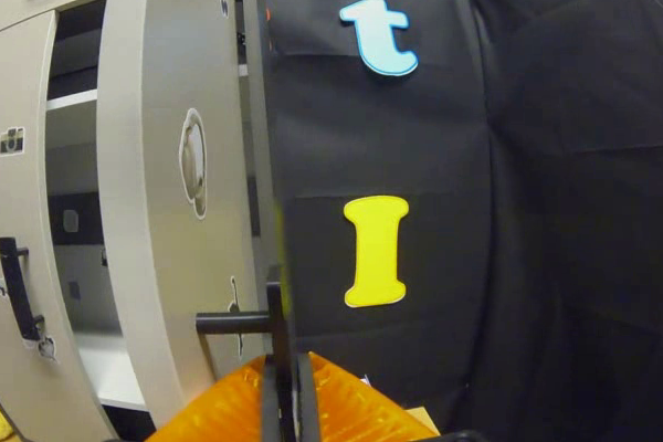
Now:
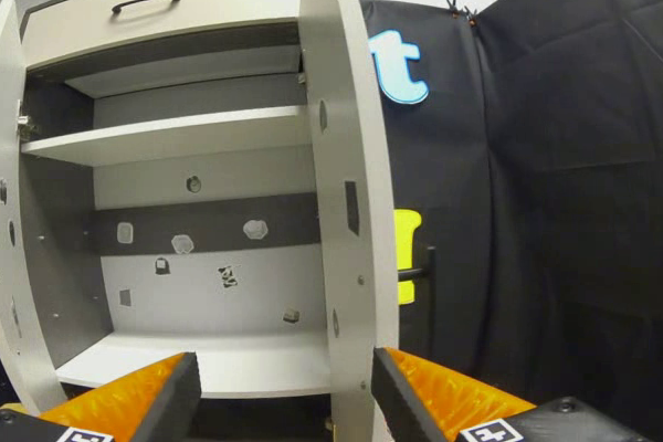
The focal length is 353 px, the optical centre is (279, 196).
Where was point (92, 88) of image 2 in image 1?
hidden
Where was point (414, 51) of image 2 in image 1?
[402, 19]
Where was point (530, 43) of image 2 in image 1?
[533, 10]
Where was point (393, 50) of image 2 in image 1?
[377, 17]
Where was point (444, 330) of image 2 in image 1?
[433, 335]
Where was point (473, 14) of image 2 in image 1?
out of view
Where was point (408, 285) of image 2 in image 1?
[393, 281]
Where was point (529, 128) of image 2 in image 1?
[534, 105]
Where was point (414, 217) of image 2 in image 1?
[400, 204]
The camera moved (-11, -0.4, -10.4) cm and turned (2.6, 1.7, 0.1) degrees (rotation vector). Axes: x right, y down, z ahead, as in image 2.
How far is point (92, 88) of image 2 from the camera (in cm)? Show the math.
Same point in image 1: hidden, so can't triangulate
Estimated depth ≈ 65.3 cm
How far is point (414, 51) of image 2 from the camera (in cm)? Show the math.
Same point in image 1: (402, 19)
Lens distortion: too large to triangulate
Estimated depth ≈ 97.6 cm
